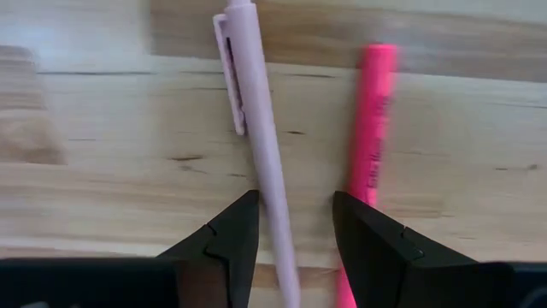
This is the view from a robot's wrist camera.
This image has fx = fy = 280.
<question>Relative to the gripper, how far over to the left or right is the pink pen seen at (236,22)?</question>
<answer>Left: 0.9 inches</answer>
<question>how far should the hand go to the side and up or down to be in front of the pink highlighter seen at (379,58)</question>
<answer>Right: 0.9 inches and up: 2.1 inches</answer>
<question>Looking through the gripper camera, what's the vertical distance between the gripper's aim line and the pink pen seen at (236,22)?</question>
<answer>Up: 2.5 inches</answer>
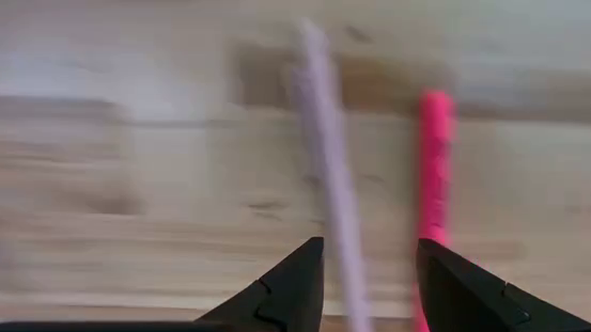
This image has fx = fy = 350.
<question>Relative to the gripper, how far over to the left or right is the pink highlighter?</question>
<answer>Right: 0.8 inches</answer>
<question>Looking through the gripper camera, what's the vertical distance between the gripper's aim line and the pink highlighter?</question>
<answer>Up: 1.8 inches</answer>
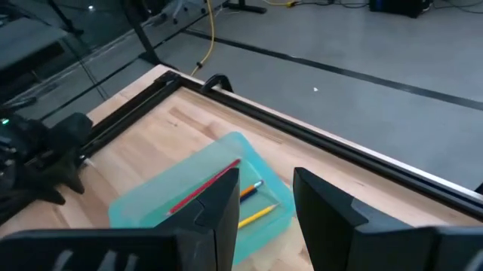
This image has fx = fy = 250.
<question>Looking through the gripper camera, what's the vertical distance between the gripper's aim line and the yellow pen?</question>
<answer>Down: 8.0 inches</answer>
